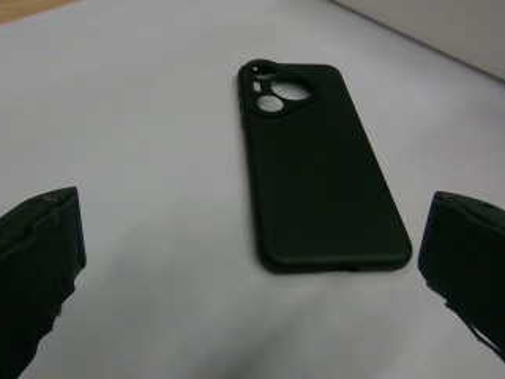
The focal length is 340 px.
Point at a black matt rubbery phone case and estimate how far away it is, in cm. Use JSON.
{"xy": [329, 228], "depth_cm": 17.1}
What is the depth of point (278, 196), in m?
0.182
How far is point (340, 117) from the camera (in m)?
0.221
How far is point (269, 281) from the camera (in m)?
0.163
